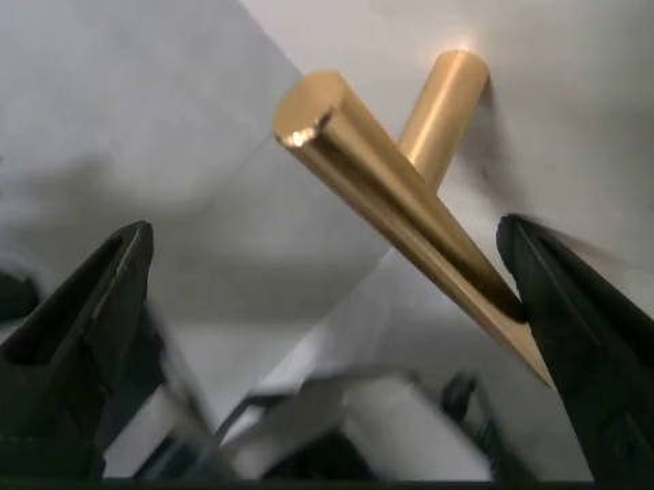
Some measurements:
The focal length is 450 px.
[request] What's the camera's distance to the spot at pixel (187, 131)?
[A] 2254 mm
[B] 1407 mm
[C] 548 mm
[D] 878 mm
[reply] [C] 548 mm
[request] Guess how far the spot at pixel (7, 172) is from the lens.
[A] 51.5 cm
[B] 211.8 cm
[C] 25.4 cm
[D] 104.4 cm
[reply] [A] 51.5 cm
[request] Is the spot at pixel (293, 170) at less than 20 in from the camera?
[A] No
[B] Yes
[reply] [A] No
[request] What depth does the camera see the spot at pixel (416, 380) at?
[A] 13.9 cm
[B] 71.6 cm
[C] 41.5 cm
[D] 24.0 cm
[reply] [B] 71.6 cm
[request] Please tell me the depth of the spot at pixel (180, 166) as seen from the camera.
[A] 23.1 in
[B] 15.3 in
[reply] [A] 23.1 in
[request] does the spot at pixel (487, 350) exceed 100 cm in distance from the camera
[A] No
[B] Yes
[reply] [A] No
